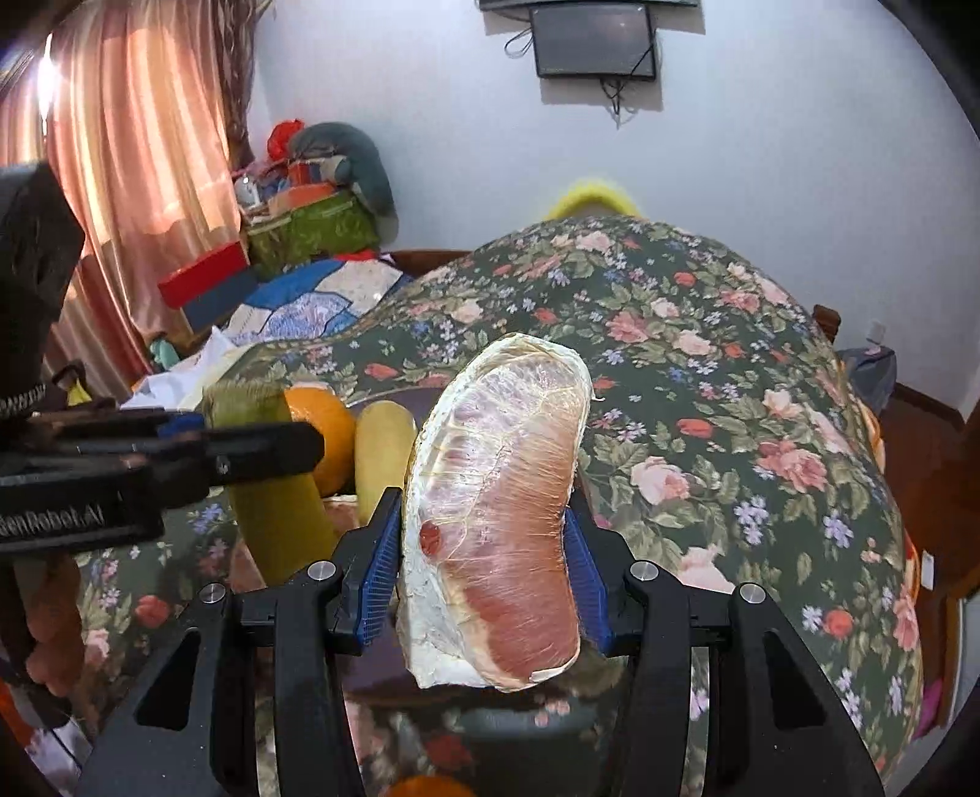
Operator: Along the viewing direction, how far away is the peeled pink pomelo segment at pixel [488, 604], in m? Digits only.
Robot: 0.092
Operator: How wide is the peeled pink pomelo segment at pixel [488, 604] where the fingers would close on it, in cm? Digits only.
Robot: 4.6
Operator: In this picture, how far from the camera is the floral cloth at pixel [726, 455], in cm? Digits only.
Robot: 20.2
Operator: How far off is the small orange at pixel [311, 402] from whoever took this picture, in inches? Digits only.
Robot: 7.6
